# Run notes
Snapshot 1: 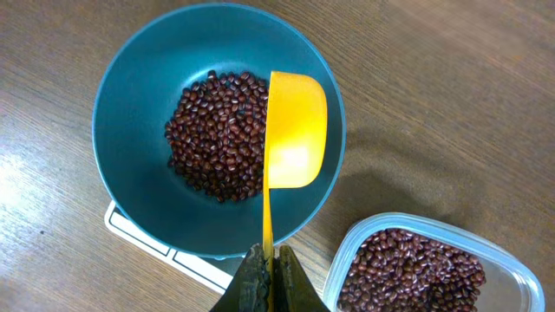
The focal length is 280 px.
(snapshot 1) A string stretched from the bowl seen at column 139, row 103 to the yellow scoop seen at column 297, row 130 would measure 15.2 centimetres.
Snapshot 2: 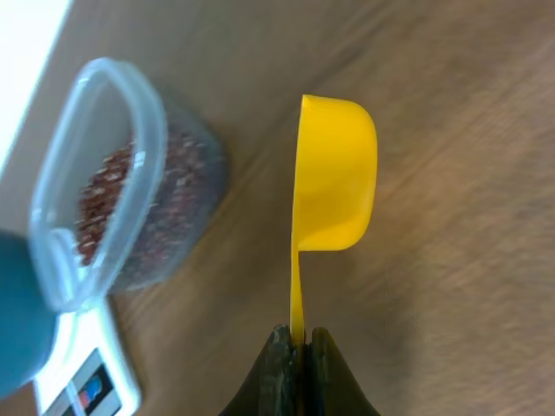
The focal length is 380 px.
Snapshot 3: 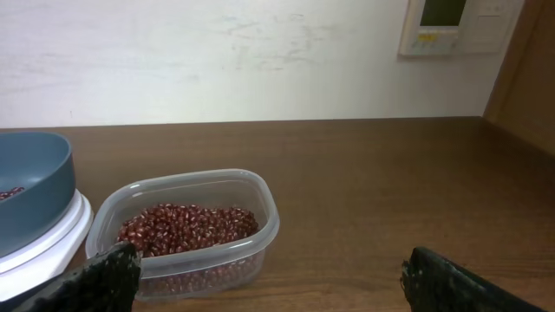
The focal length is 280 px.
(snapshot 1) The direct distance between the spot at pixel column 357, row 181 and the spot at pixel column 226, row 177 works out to 13.3 centimetres.
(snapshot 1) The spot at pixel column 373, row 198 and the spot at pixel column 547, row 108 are 19.7 centimetres apart.
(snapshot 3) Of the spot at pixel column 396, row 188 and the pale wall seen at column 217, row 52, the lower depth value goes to the spot at pixel column 396, row 188.
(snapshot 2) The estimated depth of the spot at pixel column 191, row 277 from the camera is 28.6 centimetres.
